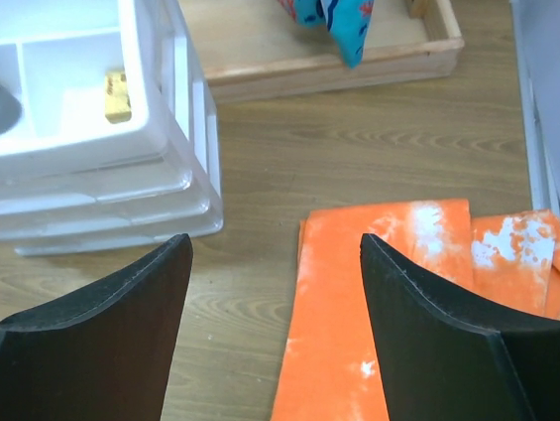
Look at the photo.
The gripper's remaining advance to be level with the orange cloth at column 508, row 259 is 11.1 cm.
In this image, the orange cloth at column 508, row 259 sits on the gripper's right.
